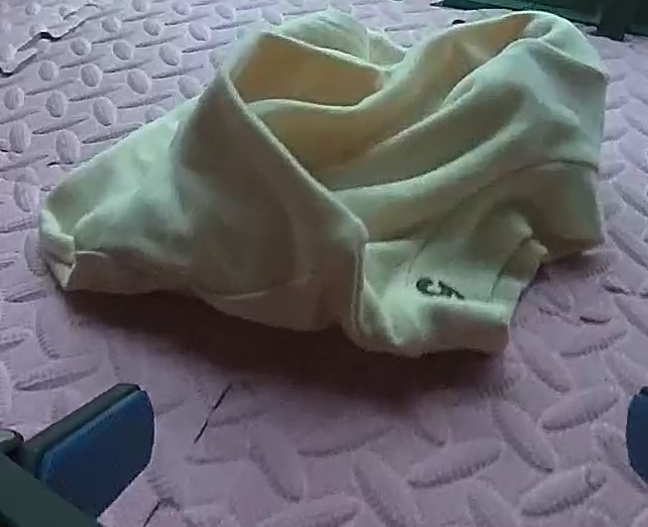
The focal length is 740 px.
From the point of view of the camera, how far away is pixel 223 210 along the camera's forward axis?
0.866ft

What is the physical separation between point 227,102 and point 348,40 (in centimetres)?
16.3

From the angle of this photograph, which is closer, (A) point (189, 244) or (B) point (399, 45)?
(A) point (189, 244)

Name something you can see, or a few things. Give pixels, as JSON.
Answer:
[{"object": "cream garment", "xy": [350, 192]}]

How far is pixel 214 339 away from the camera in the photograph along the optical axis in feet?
0.944

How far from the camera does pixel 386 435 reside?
25.2cm

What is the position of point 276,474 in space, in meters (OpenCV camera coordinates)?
(-0.017, 0.071, 0.241)

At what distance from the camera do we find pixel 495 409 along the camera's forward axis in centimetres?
25.8

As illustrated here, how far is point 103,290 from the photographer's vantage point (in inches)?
11.75

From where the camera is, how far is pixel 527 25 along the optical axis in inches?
14.57

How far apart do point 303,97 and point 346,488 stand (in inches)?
6.44

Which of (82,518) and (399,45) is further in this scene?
(399,45)

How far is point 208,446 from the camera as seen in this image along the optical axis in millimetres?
250

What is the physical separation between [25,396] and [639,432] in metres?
0.224

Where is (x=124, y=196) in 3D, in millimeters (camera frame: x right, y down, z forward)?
(-83, -27, 298)

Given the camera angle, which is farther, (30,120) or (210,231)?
(30,120)

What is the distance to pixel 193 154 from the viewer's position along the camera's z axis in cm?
27.2

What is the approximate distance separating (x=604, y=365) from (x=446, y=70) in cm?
15.8
